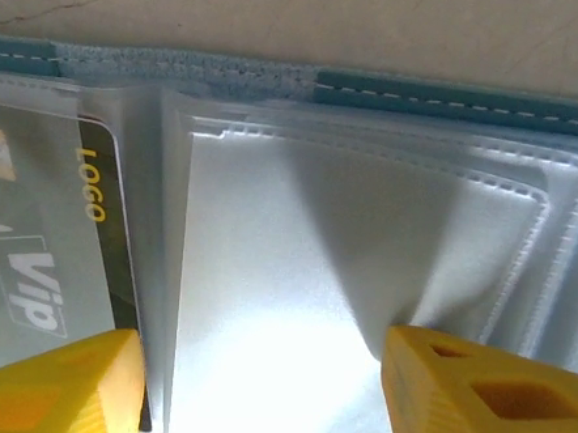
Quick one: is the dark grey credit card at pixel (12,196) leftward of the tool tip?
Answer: yes
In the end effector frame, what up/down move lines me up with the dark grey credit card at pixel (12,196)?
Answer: The up/down offset of the dark grey credit card at pixel (12,196) from the tool axis, in the gripper's own frame, is 23 mm up.
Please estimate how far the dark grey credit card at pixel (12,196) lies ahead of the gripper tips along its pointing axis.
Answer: The along-axis distance from the fingertips to the dark grey credit card at pixel (12,196) works out to 17 mm.
